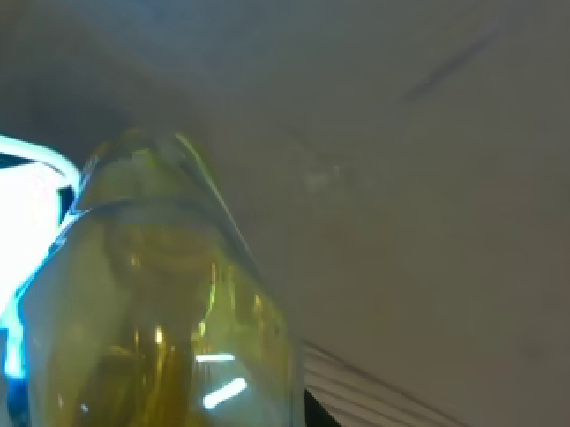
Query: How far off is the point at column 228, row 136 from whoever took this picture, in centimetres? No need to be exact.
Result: About 26 centimetres.
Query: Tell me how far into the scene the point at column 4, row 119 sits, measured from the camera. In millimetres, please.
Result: About 264 millimetres.
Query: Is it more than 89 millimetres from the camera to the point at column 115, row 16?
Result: Yes.
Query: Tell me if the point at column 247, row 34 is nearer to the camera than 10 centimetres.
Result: No.
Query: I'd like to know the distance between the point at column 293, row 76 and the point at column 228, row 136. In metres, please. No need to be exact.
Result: About 0.04 metres.
